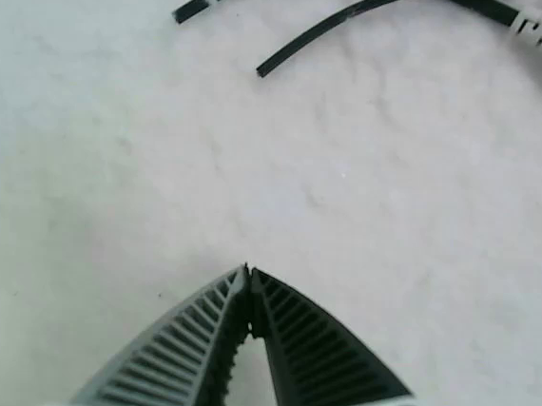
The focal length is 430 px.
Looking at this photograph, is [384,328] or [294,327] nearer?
[294,327]

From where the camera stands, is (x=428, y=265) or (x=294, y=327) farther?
(x=428, y=265)

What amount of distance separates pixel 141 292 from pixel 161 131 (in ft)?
0.194

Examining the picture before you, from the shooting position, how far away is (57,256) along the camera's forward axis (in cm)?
16.3

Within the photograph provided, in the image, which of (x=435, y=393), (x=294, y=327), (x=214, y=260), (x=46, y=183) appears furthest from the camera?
(x=46, y=183)

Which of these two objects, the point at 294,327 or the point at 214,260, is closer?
the point at 294,327

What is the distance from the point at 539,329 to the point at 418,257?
38mm

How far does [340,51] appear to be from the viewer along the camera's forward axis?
0.150m

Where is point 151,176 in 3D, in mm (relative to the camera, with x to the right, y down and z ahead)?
(-44, -10, 159)

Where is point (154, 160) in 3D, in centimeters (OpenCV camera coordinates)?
(-4.3, -1.6, 16.0)

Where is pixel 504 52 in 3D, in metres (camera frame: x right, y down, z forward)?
(0.075, -0.048, 0.138)

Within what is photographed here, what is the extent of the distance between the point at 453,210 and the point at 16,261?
0.522 feet

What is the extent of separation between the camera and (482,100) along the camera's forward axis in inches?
5.39

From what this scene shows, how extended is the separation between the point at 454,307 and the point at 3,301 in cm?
16.1

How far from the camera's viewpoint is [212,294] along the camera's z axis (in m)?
0.115

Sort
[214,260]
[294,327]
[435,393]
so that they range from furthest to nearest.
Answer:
[214,260] → [435,393] → [294,327]

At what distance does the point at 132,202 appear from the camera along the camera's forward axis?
0.159 meters

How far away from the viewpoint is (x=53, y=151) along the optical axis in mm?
171

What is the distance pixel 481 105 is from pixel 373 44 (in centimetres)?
4.1

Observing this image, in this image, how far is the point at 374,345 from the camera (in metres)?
0.133

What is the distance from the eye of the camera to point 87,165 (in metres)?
0.166

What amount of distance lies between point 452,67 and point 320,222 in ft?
0.219

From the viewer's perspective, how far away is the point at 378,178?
0.140 metres
